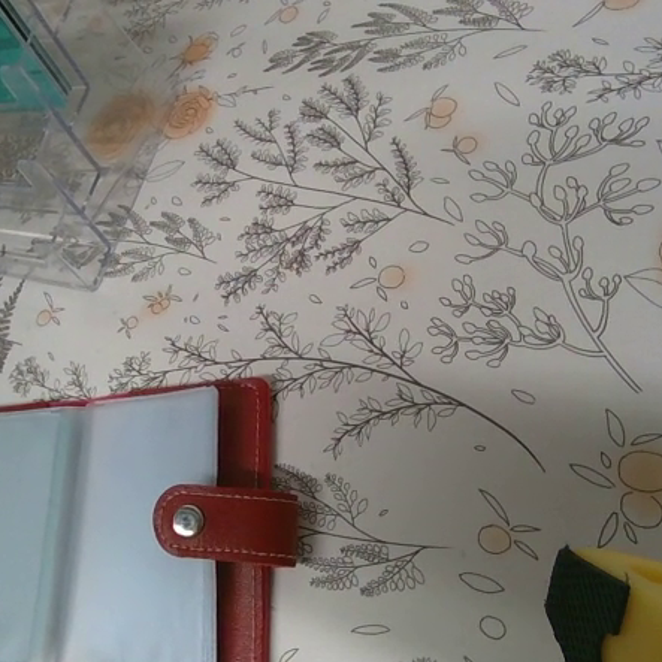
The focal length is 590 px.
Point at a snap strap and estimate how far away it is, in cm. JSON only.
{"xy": [224, 523], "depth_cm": 17.3}
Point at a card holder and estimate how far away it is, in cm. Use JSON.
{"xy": [73, 538], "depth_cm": 20.9}
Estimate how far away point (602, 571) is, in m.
0.08
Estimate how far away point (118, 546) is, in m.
0.20
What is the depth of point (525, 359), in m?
0.17
